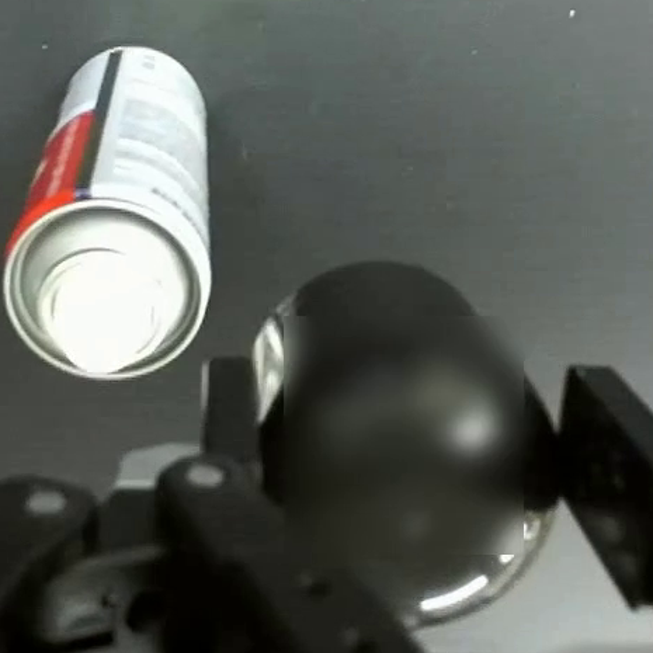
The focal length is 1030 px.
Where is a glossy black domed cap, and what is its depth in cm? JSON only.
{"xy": [406, 405], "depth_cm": 16.0}
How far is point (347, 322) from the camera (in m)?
0.176
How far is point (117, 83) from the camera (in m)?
0.332
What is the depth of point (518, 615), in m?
0.523
